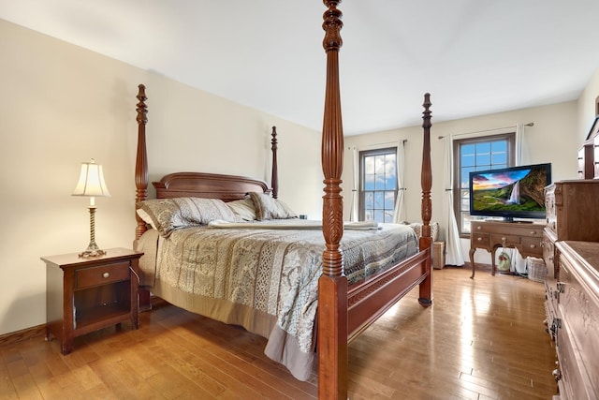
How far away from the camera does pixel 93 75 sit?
8.58 feet

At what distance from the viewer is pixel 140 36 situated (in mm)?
2383

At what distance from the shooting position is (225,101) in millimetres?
3809

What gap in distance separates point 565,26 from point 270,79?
2.67m

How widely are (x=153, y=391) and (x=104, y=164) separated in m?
2.12

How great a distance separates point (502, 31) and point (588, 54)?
3.78ft

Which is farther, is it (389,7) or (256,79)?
(256,79)

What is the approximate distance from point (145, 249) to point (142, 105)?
4.71ft

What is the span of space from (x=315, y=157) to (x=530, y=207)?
3467 millimetres

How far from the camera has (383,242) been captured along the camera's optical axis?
224cm

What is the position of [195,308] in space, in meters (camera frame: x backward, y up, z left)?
(-2.17, -0.85, 0.82)

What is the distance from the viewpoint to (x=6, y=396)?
5.11ft

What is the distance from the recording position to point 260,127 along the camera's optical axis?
14.2 feet

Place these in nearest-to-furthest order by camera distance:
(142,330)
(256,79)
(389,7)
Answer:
(389,7) → (142,330) → (256,79)

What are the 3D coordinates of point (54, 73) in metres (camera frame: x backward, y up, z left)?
(-2.40, 1.10, 2.13)

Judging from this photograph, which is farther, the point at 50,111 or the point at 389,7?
the point at 50,111

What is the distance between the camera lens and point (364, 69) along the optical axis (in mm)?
2922

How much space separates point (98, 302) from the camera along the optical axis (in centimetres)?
250

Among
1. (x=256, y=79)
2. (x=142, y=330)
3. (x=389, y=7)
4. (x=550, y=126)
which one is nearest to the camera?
(x=389, y=7)

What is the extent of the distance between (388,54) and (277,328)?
2.54m

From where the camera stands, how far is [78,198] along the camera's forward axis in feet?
8.29

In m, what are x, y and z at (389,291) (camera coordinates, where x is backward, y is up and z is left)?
(-2.14, -0.71, -0.70)
